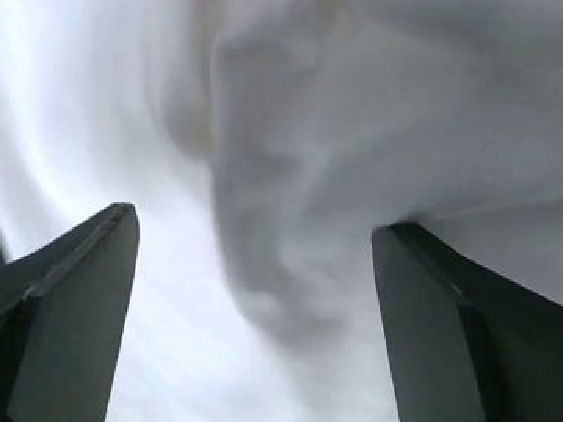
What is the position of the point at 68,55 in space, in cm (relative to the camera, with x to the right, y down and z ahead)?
(-6.3, -4.6, 17.6)

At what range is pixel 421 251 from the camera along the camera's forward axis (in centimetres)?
11.6

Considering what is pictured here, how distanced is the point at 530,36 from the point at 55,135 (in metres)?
0.15

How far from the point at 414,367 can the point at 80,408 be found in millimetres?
61

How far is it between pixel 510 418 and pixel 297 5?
87mm

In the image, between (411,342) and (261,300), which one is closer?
(411,342)

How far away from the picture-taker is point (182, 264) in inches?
7.60

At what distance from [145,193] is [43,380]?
10.2 centimetres

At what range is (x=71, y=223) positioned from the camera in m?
0.21

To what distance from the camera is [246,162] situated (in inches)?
5.89

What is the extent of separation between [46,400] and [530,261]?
100 mm

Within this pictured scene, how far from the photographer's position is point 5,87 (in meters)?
0.20

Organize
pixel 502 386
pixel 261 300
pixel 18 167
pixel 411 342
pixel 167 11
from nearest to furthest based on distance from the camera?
pixel 502 386, pixel 411 342, pixel 167 11, pixel 261 300, pixel 18 167

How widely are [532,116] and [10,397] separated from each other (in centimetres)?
10.0

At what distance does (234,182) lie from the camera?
15.4cm

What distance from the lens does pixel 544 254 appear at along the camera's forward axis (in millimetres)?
134

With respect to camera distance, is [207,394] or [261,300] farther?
[207,394]

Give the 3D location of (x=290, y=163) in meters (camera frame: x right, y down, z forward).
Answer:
(0.002, -0.011, 0.145)

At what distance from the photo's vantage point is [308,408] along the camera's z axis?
196 millimetres

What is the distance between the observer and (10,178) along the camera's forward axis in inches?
8.65

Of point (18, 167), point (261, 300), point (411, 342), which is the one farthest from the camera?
point (18, 167)

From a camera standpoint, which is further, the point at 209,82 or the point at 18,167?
the point at 18,167

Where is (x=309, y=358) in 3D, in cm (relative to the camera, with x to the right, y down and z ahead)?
(0.8, 4.2, 18.2)
